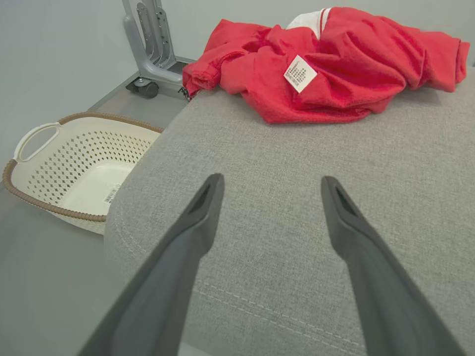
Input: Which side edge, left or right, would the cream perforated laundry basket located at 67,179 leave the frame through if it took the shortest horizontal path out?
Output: Left.
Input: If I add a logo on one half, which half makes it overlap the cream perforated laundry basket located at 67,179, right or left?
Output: Left.
